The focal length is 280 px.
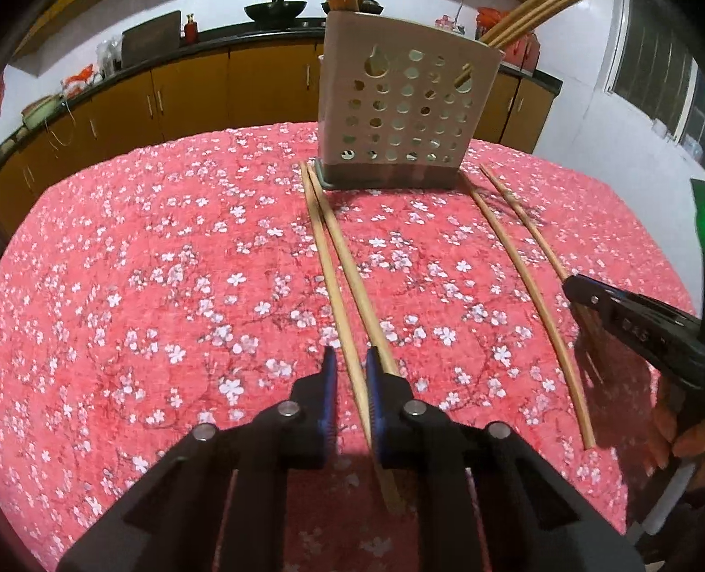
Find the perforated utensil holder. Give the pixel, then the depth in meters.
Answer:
[397, 113], 0.171 meters

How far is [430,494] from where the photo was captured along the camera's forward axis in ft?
0.152

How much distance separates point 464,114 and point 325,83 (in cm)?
11.1

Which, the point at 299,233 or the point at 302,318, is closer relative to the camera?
the point at 302,318

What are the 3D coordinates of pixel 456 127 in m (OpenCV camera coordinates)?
(0.085, -0.129, 0.187)

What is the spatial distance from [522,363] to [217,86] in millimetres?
1380

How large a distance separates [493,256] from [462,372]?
0.100m

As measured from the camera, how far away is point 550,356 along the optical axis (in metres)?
0.139

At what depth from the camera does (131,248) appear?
0.158 meters

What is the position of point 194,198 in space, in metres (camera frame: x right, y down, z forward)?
(-0.134, -0.075, 0.198)

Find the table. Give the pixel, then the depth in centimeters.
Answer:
[128,288], 13.8 centimeters

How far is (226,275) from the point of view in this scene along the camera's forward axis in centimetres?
15.3

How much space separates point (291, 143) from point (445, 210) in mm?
174

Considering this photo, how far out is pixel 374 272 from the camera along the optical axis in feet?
0.542

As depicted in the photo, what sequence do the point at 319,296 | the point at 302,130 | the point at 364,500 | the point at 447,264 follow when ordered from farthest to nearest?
the point at 302,130, the point at 447,264, the point at 319,296, the point at 364,500

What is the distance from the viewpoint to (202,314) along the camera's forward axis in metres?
0.136

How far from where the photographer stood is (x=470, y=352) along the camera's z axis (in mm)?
138

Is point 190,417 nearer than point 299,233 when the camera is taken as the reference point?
Yes

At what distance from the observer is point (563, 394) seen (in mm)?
123
